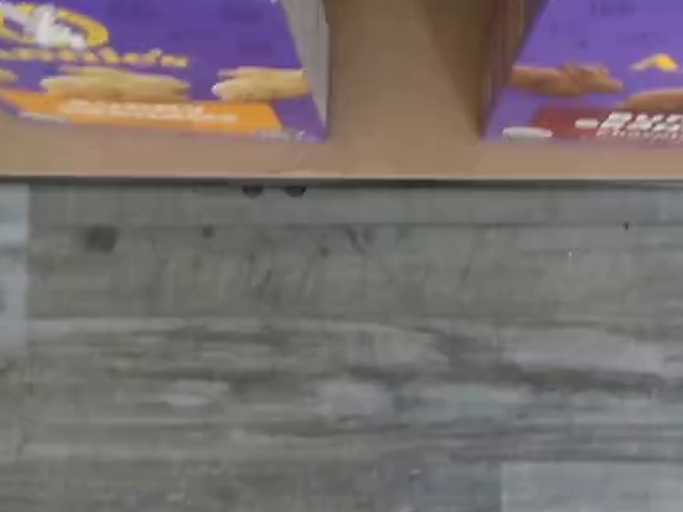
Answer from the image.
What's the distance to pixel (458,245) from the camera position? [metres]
0.506 m
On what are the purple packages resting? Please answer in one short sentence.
The purple packages are resting on a tan, shelf-like surface.
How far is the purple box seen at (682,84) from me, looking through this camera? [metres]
0.319 m
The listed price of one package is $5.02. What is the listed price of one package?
$5.02
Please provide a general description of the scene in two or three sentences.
Two purple packages with pictures of food on them are partly visible along the top of the image, resting on a tan surface with a gap between them. Below the edge of that surface is a grey, wood-grained area with streaks and a few dark marks. The image is somewhat blurry.
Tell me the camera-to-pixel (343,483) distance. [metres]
0.499 m
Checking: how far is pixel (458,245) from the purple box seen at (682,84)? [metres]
0.201 m
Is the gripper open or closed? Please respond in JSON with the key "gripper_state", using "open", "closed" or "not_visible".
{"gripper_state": "not_visible"}
